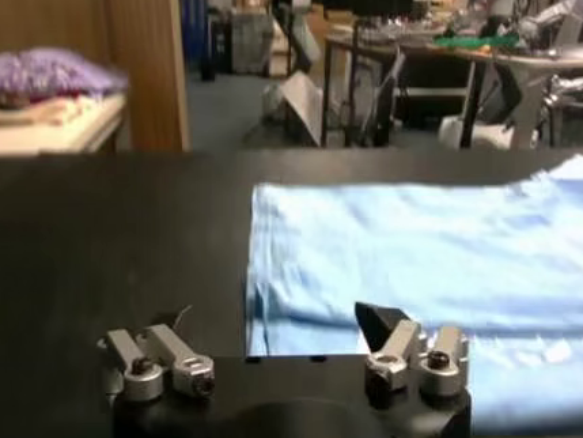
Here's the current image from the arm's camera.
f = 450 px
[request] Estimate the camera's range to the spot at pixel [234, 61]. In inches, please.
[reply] 245.1
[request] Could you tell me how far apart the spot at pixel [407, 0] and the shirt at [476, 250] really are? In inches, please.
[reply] 151.8
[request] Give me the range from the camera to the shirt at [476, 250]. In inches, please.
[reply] 14.7
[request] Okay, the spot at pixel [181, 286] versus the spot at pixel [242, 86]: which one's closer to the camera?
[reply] spot at pixel [181, 286]
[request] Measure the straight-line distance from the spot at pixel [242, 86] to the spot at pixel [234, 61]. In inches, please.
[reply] 48.1
